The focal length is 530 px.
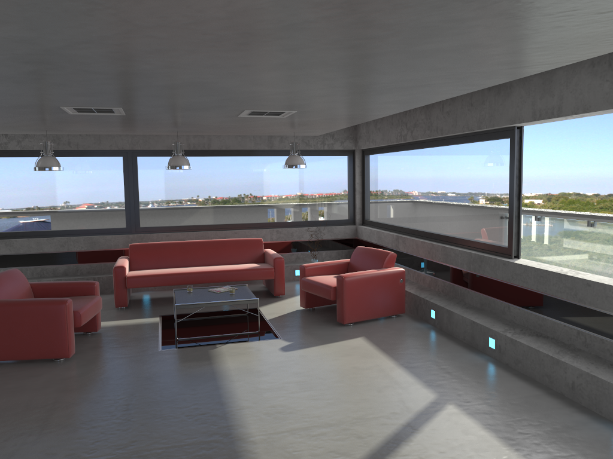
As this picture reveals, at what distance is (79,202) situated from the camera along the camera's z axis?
30.4 ft

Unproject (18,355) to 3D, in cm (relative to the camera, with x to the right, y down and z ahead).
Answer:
(-304, 134, 561)

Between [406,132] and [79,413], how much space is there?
597 centimetres

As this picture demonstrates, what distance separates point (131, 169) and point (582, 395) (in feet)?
25.3

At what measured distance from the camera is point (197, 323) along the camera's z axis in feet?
23.4

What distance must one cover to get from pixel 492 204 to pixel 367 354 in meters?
2.42

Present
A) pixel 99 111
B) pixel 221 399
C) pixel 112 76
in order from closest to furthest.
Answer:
pixel 112 76, pixel 221 399, pixel 99 111

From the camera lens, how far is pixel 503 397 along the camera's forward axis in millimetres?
4606

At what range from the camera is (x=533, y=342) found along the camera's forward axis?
5149 millimetres

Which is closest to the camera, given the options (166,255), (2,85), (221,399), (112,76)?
(112,76)

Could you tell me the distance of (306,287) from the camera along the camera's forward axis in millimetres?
7417

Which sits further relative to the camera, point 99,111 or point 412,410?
point 99,111

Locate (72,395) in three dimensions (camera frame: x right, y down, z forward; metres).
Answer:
(-2.11, 1.50, 4.77)

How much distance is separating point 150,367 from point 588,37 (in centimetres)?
476

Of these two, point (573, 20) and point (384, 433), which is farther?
point (384, 433)

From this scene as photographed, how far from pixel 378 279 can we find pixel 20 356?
427 cm

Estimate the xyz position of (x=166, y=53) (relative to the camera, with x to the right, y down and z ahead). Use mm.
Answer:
(-799, -1004, 3022)

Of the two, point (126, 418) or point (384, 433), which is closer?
point (384, 433)

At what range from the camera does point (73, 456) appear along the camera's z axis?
12.2 ft

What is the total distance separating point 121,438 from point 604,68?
16.2 ft

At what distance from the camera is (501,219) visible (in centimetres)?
630

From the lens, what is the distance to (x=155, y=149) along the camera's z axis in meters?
9.38

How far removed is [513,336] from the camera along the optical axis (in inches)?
211
